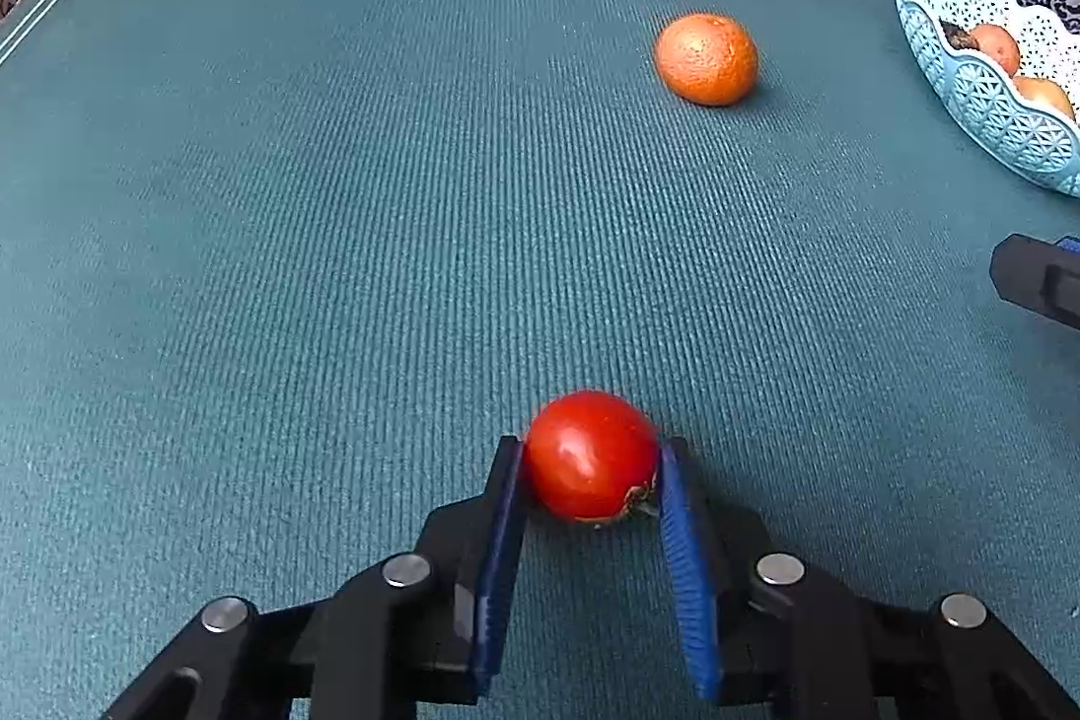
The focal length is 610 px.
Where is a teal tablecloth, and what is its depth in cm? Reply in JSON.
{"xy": [300, 252], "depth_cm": 15.6}
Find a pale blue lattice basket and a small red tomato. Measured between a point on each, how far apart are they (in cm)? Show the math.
Pale blue lattice basket: at (990, 104), depth ~ 21.9 cm
Small red tomato: at (591, 439), depth ~ 11.3 cm
Gap in the image plane ~ 21.5 cm
Depth gap = 21.9 - 11.3 = 10.6 cm
Distance = sqrt(gap in the image plane**2 + depth gap**2) = sqrt(21.5**2 + 10.6**2) = 24.0 cm
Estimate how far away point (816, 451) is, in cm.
14.6
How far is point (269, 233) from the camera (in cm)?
15.8
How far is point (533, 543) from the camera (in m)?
0.122
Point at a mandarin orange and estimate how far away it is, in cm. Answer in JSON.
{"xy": [706, 59], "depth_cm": 21.1}
